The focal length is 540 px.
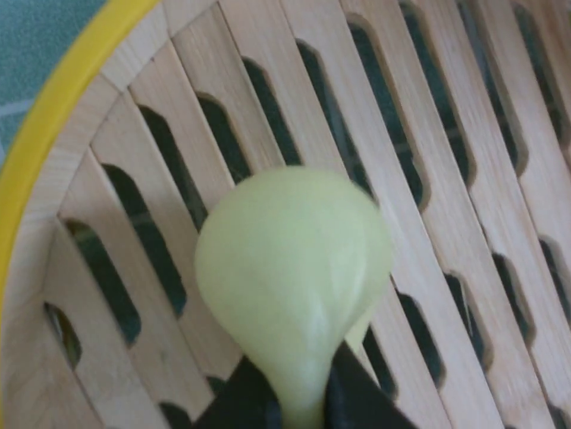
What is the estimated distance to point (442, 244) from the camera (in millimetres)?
149

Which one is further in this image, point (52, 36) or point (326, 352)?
point (52, 36)

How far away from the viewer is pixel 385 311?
0.486 ft

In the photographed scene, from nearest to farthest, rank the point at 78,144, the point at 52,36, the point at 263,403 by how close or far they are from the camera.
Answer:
the point at 263,403 < the point at 78,144 < the point at 52,36

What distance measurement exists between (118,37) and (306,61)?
53 mm

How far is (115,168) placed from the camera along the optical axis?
133mm

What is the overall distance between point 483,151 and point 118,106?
0.10m

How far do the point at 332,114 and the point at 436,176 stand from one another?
3.3 centimetres

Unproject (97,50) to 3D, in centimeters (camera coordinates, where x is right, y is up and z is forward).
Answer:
(-3.5, 3.1, 10.1)

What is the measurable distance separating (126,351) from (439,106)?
104 mm

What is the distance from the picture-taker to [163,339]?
0.14 metres

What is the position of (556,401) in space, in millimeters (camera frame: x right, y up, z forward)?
(78, -54, 158)

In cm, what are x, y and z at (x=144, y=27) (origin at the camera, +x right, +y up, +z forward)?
(-3.3, 4.4, 12.8)

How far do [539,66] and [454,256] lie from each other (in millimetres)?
58

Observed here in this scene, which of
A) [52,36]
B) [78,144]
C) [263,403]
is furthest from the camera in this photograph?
[52,36]

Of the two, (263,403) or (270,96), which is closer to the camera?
(263,403)

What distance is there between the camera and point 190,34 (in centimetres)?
13.0

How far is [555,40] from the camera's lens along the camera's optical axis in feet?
0.49

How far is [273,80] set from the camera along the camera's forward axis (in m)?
0.14

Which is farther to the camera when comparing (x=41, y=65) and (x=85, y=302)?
(x=41, y=65)

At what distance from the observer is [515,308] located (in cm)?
15.6

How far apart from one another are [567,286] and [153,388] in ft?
0.39

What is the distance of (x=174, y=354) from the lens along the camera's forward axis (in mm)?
137
